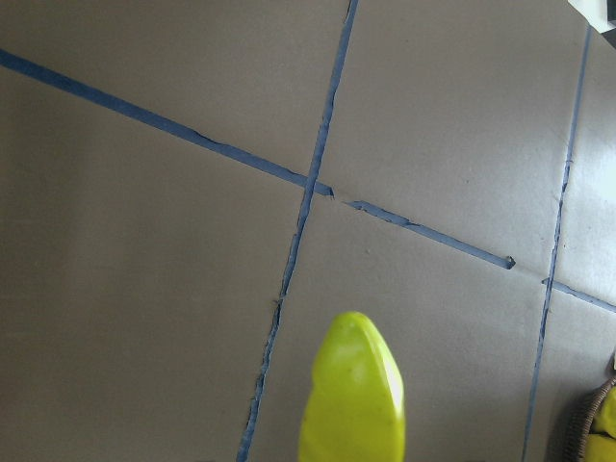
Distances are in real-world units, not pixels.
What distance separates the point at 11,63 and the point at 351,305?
0.33 m

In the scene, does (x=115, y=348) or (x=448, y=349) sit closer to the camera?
(x=115, y=348)

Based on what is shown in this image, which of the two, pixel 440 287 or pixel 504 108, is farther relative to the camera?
pixel 504 108

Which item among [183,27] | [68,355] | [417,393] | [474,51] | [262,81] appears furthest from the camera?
[474,51]

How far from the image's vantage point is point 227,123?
36.6cm

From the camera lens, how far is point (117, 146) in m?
0.32

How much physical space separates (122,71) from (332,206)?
8.09 inches

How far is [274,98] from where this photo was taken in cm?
38.9

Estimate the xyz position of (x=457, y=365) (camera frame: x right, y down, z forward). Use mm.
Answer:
(169, 150, 508)

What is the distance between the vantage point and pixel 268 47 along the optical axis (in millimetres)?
386

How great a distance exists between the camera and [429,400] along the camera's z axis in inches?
19.05

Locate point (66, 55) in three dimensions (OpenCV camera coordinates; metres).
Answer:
(-0.165, -0.122, 0.306)

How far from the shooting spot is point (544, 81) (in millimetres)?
605

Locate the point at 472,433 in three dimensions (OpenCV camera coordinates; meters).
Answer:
(0.190, 0.233, 0.520)

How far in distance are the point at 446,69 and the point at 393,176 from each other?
0.15 meters

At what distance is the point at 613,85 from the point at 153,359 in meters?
0.78

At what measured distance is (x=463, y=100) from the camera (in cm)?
51.8

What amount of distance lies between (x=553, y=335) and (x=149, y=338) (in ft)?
1.75

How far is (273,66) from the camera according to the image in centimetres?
38.9

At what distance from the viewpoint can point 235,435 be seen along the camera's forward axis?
0.37 metres

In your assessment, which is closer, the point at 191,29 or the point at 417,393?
the point at 191,29

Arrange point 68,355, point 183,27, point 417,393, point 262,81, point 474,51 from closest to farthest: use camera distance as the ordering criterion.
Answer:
point 68,355, point 183,27, point 262,81, point 417,393, point 474,51

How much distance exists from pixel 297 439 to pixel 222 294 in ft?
0.49
